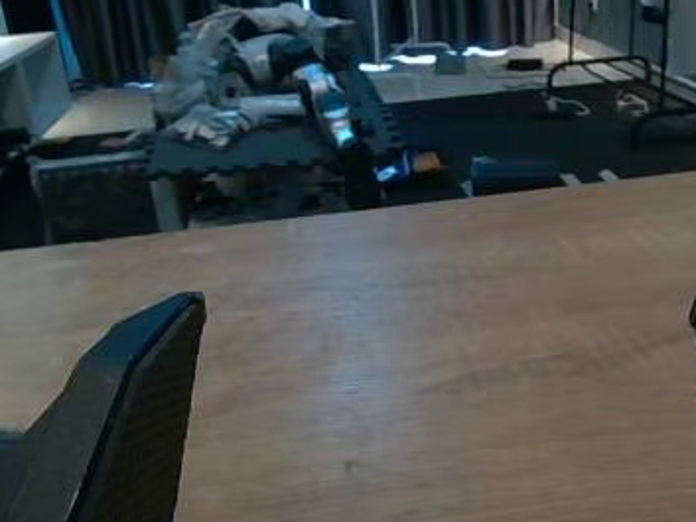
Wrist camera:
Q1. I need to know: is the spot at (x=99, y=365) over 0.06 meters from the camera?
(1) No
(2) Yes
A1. (2)

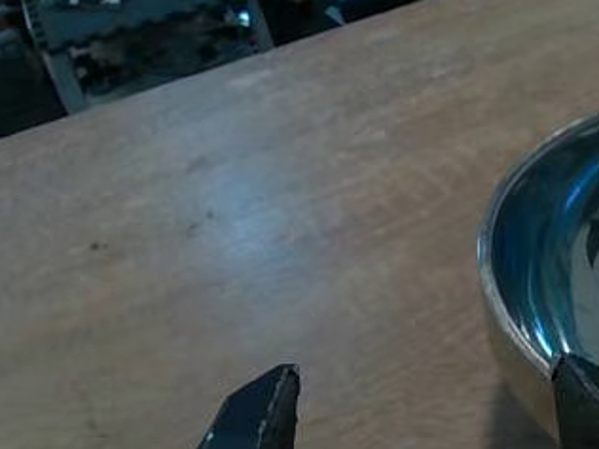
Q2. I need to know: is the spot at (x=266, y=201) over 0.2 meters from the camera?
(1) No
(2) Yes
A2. (2)

